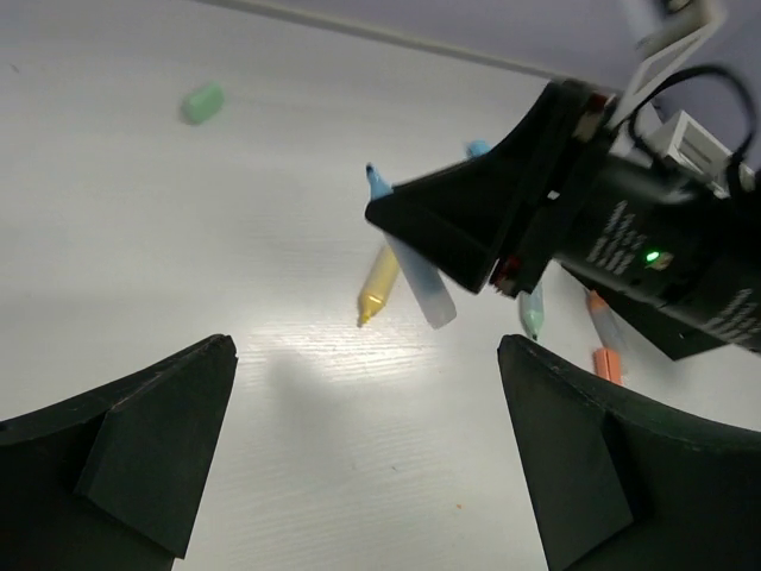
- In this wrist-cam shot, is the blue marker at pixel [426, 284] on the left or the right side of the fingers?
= right
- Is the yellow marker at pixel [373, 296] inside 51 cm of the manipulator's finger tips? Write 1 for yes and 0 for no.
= 1
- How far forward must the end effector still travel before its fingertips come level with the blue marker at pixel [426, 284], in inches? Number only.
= 3.5
